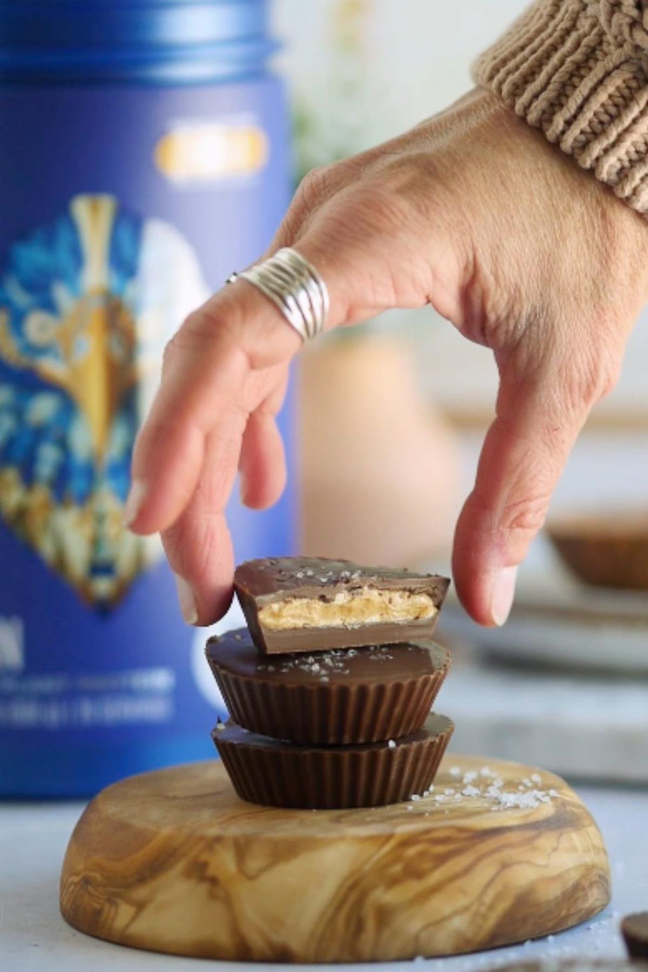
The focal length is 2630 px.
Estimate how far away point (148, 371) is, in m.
0.655
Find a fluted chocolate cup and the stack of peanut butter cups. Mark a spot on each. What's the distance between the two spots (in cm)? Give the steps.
Fluted chocolate cup: at (332, 769), depth ≈ 54.6 cm
Stack of peanut butter cups: at (331, 684), depth ≈ 53.8 cm
Gap across the image ≈ 1.8 cm
Depth gap = 54.6 − 53.8 = 0.8 cm
Straight-line distance = √(gap across the image² + depth gap²) = √(1.8² + 0.8²) = 2.0 cm
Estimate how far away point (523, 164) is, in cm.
56.0
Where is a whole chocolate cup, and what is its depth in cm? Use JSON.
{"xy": [328, 690], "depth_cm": 53.8}
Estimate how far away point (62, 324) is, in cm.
65.2
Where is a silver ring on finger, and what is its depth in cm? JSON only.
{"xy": [291, 290], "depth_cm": 52.4}
